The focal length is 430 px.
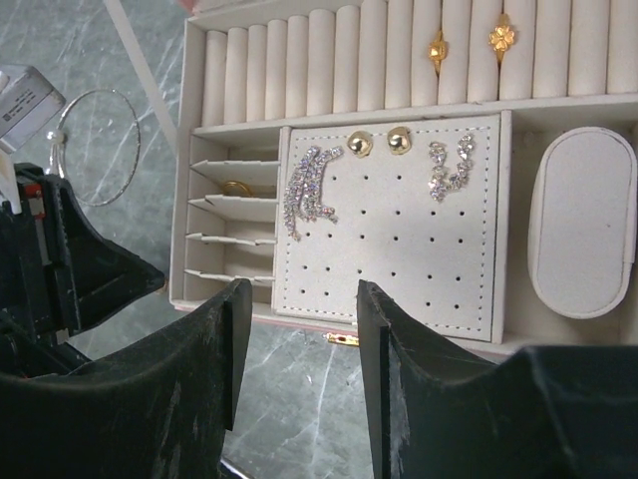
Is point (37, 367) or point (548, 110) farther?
point (37, 367)

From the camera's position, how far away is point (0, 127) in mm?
215

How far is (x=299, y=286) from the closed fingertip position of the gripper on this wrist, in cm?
6.8

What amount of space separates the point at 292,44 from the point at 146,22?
21.5 cm

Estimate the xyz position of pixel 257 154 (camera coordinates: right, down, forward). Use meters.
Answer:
(-0.037, -0.051, 0.257)

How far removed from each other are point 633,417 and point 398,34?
212 millimetres

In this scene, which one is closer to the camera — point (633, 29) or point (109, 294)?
point (633, 29)

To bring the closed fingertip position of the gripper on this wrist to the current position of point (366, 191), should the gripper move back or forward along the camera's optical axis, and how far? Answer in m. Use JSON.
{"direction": "forward", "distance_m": 0.057}

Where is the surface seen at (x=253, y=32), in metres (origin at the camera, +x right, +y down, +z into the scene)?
(-0.037, -0.118, 0.246)

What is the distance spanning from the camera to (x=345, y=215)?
21.0cm

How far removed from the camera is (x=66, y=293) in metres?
0.26

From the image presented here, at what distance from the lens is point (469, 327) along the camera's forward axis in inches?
7.26

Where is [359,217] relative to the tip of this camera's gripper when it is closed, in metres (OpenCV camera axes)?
(0.024, -0.029, 0.057)

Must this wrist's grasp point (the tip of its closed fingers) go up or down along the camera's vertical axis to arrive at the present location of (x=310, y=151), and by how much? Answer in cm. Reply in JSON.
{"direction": "up", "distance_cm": 6.2}

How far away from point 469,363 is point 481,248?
11.6cm

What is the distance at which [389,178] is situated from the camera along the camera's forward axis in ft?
0.66

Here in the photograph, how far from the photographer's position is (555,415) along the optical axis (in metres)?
0.03

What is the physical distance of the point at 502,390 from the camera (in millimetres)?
38

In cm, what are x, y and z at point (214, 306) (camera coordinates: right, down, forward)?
(-2.8, 1.8, 11.8)

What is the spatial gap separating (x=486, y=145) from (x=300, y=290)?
10.9 centimetres

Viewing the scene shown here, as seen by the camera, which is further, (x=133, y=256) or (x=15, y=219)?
(x=133, y=256)

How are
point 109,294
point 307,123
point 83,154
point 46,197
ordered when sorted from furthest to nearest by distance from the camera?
point 83,154
point 109,294
point 46,197
point 307,123

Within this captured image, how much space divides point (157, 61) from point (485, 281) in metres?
0.33

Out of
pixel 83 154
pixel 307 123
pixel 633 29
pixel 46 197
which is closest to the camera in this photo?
pixel 633 29

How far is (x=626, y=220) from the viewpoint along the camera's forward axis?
6.09 inches

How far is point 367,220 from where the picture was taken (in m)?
0.20

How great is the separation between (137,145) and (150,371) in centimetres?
34.5
